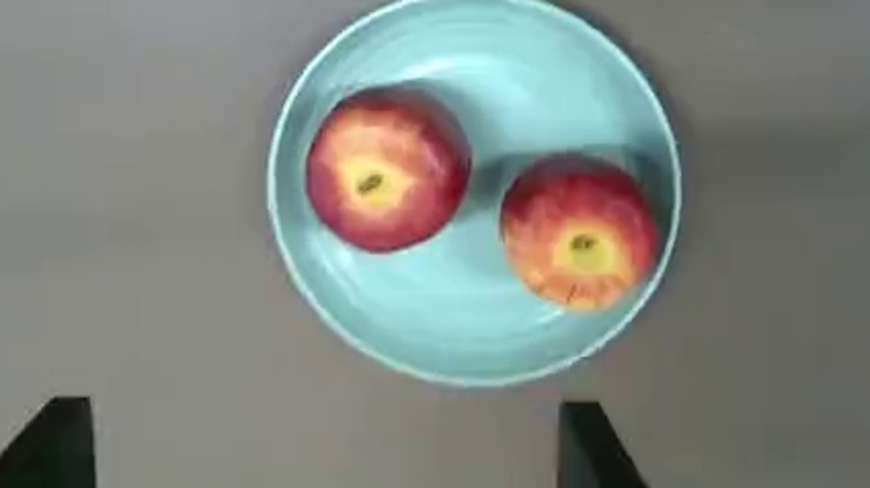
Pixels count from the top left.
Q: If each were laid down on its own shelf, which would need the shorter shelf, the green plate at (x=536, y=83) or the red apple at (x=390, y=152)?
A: the red apple
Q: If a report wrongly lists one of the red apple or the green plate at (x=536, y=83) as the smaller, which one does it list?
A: the green plate
